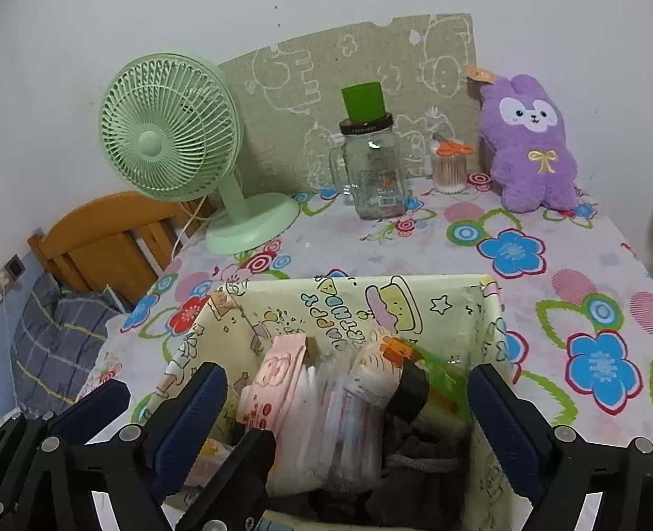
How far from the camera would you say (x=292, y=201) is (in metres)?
0.536

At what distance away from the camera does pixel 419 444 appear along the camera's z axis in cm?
14.2

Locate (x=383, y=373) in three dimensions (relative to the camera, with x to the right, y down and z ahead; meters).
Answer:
(0.031, 0.060, 0.168)

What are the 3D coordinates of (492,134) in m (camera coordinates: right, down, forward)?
(0.232, -0.190, 0.380)

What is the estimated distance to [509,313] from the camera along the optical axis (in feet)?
0.842

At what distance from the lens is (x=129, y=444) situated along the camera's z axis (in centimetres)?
6.3

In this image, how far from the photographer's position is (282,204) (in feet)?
1.737

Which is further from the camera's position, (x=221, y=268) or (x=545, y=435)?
(x=221, y=268)

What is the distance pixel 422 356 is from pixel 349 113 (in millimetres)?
319

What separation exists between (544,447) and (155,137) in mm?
426

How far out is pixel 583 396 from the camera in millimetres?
169

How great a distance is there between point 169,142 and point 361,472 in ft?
1.259

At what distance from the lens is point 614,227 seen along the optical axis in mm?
297

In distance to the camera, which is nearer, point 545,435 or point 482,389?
point 545,435

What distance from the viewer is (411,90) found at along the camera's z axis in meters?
0.446

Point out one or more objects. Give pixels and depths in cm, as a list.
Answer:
- purple plush bunny (529, 146): 34.0 cm
- yellow cartoon-print fabric basket (452, 297): 18.2 cm

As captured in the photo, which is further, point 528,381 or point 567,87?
point 567,87

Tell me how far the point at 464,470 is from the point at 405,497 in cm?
3.6
